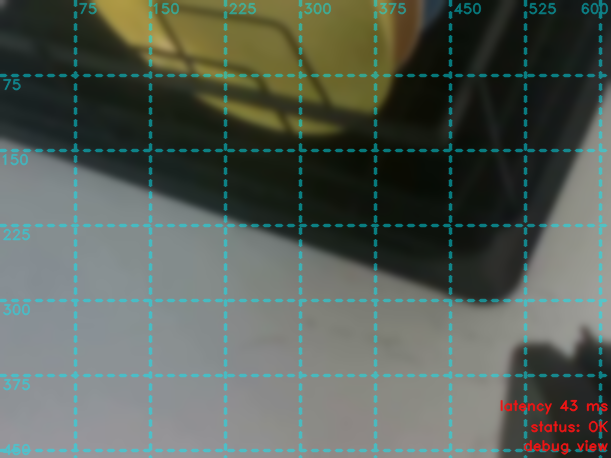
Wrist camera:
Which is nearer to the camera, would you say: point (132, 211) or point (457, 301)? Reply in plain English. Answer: In this photo, of point (132, 211) and point (457, 301), the one closer to the camera is point (457, 301).
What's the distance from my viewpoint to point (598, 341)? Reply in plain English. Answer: The distance from the camera to point (598, 341) comes out to 0.371 metres.
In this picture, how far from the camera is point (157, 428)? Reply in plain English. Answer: In this image, the depth of point (157, 428) is roughly 0.417 metres.
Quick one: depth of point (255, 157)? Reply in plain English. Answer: The distance from the camera to point (255, 157) comes out to 0.439 metres.
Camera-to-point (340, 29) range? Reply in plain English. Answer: The camera sees point (340, 29) at a depth of 0.392 metres.
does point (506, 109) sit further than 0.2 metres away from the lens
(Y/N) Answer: Y
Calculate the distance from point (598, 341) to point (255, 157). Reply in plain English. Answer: The direct distance between point (598, 341) and point (255, 157) works out to 0.190 metres.
